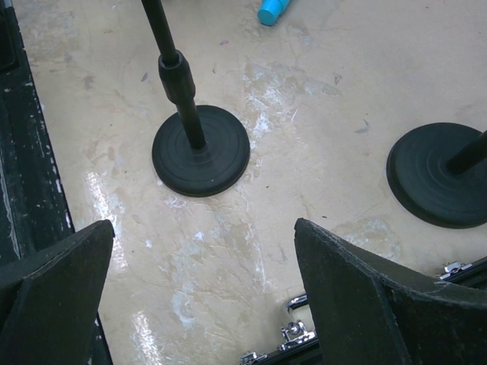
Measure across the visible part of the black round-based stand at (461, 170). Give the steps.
Real size ≈ 10.6 cm
Edge pixels: (448, 123), (478, 225)
Apparent size = √((478 - 448)² + (225 - 123)²) = 106 px
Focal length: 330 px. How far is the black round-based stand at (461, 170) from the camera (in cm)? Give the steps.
Depth = focal length × real size / apparent size = 330 × 10.6 / 106 = 33.0 cm
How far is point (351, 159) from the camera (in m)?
0.35
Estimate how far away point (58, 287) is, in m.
0.09
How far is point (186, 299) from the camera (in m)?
0.32
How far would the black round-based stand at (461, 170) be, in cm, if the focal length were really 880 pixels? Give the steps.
Depth = focal length × real size / apparent size = 880 × 10.6 / 106 = 88.0 cm
